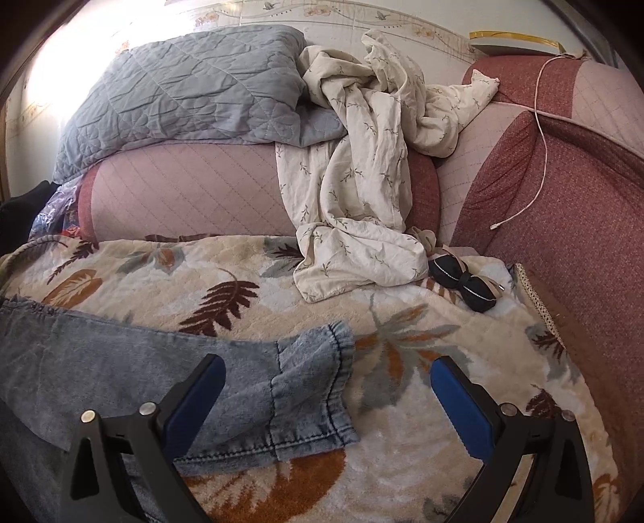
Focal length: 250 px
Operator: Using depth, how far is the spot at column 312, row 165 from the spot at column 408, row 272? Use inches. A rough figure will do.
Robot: Roughly 8 in.
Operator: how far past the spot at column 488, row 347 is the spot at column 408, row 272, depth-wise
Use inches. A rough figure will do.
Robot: Estimated 3 in.
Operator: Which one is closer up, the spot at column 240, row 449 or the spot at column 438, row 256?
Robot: The spot at column 240, row 449 is the nearer one.
